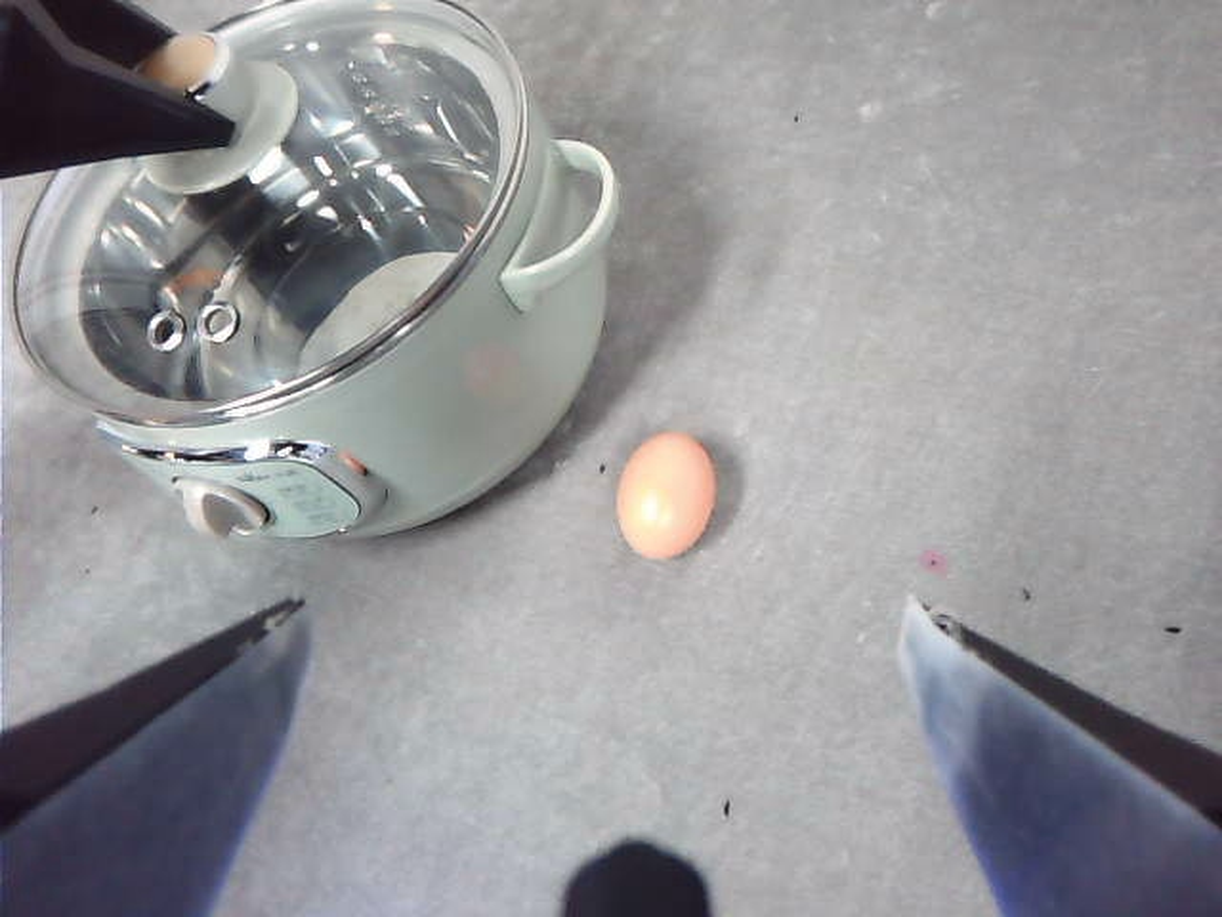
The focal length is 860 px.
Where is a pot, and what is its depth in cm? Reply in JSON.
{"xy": [480, 383], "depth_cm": 35.5}
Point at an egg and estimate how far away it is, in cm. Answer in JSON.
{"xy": [667, 493], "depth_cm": 36.9}
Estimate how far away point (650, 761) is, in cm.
35.6
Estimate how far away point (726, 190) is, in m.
0.479
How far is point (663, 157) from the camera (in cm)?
50.1
